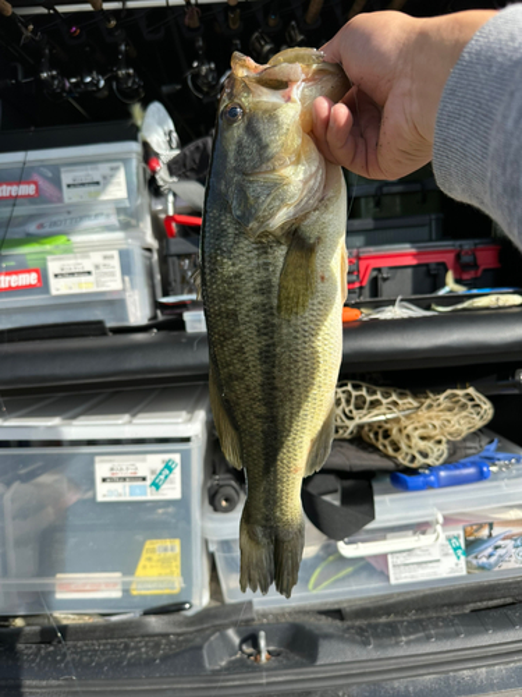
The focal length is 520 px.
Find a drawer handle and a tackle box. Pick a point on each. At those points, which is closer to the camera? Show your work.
Drawer handle: at (393, 542), depth ≈ 50.3 cm
Tackle box: at (421, 268), depth ≈ 61.7 cm
Comparison: 50.3 < 61.7
Answer: drawer handle
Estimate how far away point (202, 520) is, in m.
0.506
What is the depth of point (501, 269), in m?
0.624
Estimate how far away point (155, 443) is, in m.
0.482
